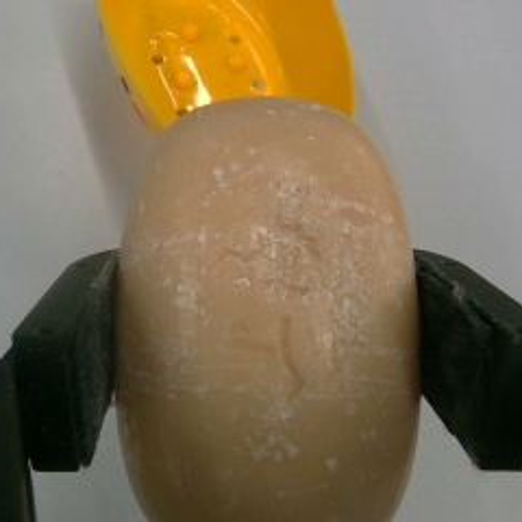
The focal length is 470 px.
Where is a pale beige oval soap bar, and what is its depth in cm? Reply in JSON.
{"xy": [266, 383], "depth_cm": 7.0}
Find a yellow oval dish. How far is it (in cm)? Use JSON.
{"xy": [203, 51], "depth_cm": 18.9}
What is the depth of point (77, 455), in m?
0.07
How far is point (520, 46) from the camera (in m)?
0.23
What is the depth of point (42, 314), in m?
0.07
